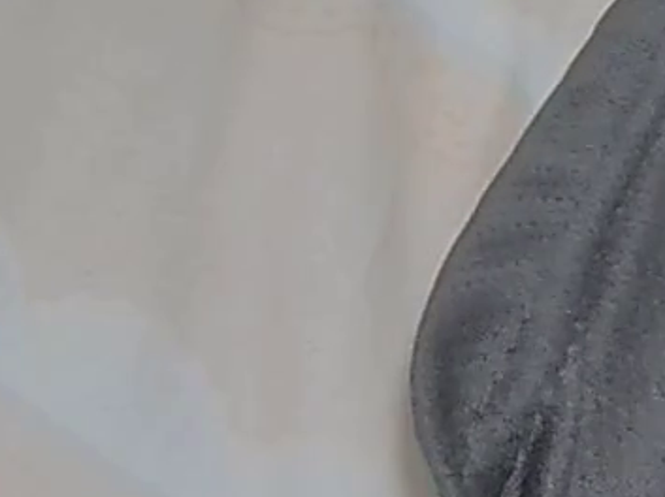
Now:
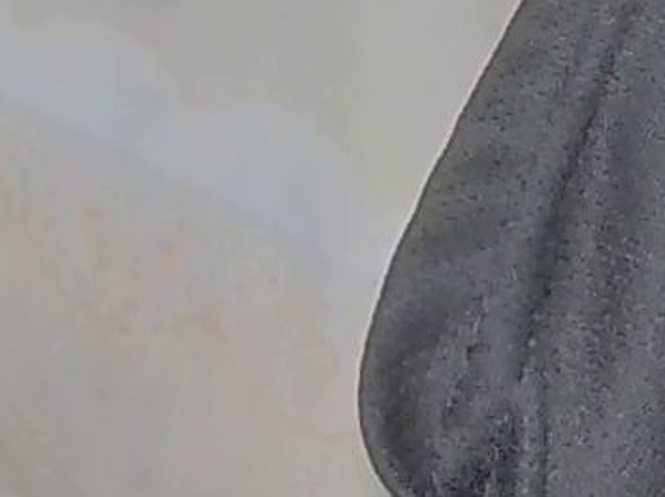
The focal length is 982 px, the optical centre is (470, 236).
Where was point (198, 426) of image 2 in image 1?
out of view
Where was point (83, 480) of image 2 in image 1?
out of view
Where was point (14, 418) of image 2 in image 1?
out of view
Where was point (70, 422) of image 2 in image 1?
out of view
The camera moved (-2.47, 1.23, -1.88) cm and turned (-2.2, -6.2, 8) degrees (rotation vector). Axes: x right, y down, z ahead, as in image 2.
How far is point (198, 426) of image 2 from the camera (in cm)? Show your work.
Same point in image 1: out of view, so can't triangulate
Depth by eye ≈ 11.9 cm
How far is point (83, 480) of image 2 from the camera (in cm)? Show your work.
Same point in image 1: out of view, so can't triangulate
Depth by eye ≈ 12.3 cm
